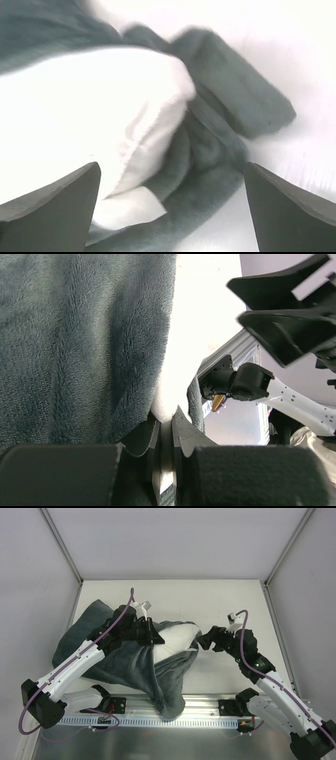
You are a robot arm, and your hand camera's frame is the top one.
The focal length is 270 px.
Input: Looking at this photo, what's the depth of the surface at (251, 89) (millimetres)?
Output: Roughly 237 mm.
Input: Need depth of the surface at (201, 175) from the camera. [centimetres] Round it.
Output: The camera is 26 cm from the surface at (201, 175).
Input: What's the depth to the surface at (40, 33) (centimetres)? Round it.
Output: Maybe 37 cm.
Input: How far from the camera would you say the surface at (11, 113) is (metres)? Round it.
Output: The surface at (11, 113) sits about 0.22 m away.
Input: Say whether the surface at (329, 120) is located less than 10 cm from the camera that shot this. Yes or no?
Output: no
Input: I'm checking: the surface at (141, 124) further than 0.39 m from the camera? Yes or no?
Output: no
